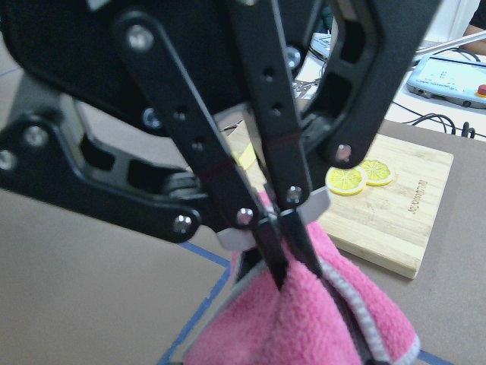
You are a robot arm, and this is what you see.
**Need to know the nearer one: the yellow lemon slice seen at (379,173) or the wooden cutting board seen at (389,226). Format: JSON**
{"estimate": "wooden cutting board"}

